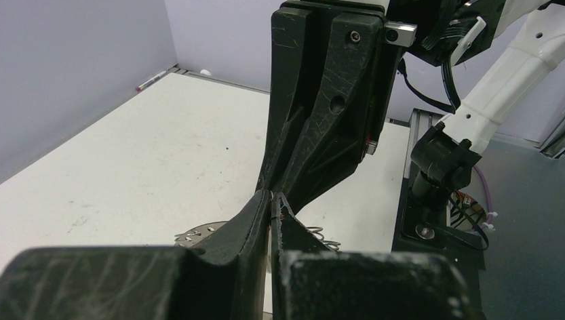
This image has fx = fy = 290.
**How far away does the spot at pixel (522, 273) sit from the point where this was shot? Use centimeters.**
44 centimeters.

**Which has more distance from the camera: the spot at pixel (483, 86) or the spot at pixel (226, 300)?**
The spot at pixel (483, 86).

**What is the distance between the camera and the spot at pixel (153, 33)? Use centimeters.**
84 centimeters.

**Checking: how far is the spot at pixel (371, 36) from my camera right now? Use centimeters.**
14 centimeters.

**Please report the distance between the lens and the spot at pixel (469, 95). Use centimeters.**
42 centimeters.

